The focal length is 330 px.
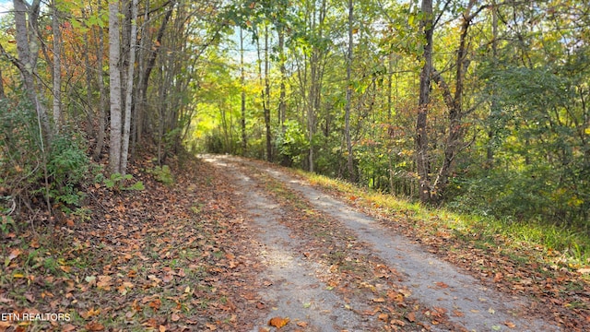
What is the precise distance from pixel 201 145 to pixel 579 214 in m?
23.9

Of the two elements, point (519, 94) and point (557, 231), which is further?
point (519, 94)

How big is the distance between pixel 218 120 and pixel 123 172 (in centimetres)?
1867

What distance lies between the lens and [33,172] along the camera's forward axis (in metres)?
4.70

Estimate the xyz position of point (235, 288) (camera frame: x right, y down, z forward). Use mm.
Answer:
(-831, 1707, 4598)

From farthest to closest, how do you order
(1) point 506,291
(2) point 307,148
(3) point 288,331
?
1. (2) point 307,148
2. (1) point 506,291
3. (3) point 288,331

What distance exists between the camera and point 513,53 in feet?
37.3

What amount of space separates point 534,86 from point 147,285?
10053 millimetres

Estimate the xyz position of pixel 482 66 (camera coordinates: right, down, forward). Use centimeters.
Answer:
(635, -336, 1114)

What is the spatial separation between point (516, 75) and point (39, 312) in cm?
1114

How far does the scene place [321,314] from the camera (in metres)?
3.94

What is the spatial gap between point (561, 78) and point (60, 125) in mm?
11429

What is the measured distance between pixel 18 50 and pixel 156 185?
5.18 metres

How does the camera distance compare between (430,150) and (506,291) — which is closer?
(506,291)

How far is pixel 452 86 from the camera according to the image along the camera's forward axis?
39.9 feet

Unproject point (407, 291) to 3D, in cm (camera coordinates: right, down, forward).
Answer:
(153, 172, 450)

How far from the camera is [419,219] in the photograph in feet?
26.3

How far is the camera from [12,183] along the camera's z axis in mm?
4402

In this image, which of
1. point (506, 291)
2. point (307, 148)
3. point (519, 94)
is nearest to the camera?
point (506, 291)

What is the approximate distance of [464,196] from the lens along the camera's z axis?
10688 millimetres

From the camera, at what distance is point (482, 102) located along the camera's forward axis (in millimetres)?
10141

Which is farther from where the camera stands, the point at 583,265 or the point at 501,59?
the point at 501,59

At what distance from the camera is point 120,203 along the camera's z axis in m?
7.03
